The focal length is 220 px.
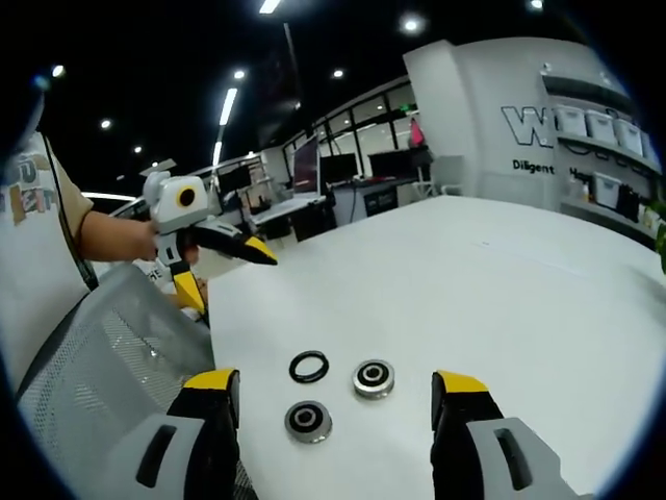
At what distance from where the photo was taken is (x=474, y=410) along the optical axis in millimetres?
81

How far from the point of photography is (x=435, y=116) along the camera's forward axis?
1.775m

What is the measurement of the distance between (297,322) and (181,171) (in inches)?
192.37

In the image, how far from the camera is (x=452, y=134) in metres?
1.729

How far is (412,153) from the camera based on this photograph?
6.616 feet

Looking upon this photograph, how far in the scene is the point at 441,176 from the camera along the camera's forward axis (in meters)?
2.019

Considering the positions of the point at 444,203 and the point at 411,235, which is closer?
the point at 411,235

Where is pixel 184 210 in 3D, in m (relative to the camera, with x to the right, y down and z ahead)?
(-0.184, -0.064, 0.216)

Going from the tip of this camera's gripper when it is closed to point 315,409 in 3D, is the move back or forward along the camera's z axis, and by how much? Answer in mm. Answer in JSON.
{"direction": "forward", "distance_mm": 39}

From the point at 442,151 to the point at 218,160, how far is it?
4.240 metres

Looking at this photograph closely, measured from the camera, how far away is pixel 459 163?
180.0 cm

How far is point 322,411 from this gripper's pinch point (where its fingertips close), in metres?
0.080

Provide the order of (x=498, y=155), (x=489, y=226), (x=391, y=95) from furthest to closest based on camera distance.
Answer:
(x=391, y=95), (x=498, y=155), (x=489, y=226)

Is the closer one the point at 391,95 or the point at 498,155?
the point at 498,155

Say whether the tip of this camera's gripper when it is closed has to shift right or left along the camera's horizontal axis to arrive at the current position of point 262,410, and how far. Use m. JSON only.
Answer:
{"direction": "left", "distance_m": 0.081}

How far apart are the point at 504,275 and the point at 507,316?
0.116 m

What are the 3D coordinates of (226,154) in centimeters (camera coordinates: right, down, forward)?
(-227.3, -225.5, 374.9)

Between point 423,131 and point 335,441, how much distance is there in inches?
104.60

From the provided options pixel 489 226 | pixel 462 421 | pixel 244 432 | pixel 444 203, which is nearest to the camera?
pixel 462 421

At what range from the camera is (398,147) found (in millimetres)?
2849

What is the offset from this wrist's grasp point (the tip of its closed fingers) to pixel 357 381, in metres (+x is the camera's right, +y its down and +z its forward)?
(0.017, 0.053, 0.066)

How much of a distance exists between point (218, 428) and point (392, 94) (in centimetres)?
358.1

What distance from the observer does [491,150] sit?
59.05 inches

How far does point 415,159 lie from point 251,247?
2.273m

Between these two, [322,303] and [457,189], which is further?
[457,189]

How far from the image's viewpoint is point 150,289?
258 millimetres

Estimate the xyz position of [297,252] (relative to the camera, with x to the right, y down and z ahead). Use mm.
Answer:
(-106, -30, 594)
